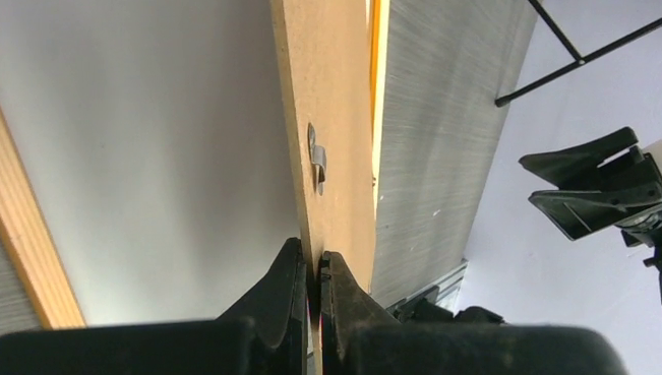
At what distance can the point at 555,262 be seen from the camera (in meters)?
0.97

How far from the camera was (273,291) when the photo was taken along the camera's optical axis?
9.8 centimetres

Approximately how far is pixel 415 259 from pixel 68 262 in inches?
22.85

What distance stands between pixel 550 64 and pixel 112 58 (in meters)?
0.94

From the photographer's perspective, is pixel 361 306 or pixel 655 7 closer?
pixel 361 306

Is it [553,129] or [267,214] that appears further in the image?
[553,129]

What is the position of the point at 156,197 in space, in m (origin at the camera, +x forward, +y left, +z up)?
(0.278, 0.111, -0.007)

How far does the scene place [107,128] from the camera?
0.784 feet

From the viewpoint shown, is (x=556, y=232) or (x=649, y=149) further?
(x=556, y=232)

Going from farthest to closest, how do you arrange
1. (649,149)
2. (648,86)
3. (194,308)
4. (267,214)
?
1. (648,86)
2. (649,149)
3. (267,214)
4. (194,308)

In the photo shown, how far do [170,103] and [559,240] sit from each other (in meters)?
0.93

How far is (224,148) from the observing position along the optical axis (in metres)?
0.31

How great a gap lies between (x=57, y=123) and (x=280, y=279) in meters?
0.17

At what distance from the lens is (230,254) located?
1.152ft

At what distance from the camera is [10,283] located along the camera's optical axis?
21.9 centimetres

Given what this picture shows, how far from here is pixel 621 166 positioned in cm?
49.2

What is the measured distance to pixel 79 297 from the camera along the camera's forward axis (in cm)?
25.3

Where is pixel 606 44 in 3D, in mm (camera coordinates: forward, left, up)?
(781, -487, 253)

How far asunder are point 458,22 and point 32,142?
1.740ft

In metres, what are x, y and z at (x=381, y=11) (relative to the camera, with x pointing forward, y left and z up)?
(0.394, -0.045, 0.156)

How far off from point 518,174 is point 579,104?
0.615 ft

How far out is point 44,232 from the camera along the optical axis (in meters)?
0.22

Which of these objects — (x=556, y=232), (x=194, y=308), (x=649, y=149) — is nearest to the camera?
(x=194, y=308)
